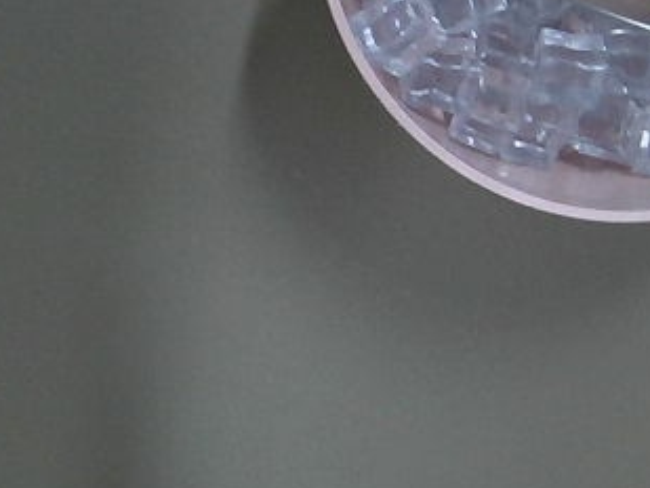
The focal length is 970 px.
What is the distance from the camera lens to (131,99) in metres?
0.38

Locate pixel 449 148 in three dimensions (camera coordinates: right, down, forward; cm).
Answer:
(4.0, -3.1, 31.3)

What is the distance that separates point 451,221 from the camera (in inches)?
15.74

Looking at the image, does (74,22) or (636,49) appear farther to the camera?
(74,22)

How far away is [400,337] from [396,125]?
8.7cm

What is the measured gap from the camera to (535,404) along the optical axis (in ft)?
1.35

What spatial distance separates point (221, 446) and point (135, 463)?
0.115ft

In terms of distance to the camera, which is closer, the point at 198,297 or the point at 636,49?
the point at 636,49

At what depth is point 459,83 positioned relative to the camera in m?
0.34

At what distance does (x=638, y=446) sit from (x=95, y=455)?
222 millimetres

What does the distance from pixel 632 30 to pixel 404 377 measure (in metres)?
0.16

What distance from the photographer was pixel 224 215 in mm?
390

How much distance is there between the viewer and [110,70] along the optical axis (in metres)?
0.38

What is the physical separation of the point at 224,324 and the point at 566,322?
0.461 ft

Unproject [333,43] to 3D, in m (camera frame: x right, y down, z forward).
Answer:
(0.003, -0.081, 0.388)

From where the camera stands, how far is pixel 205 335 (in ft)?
1.29

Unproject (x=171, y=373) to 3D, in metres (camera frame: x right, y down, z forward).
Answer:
(-0.062, 0.052, 0.394)

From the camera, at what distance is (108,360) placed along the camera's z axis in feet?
1.28

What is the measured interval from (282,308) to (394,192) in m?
0.07

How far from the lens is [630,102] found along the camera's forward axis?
1.125 feet
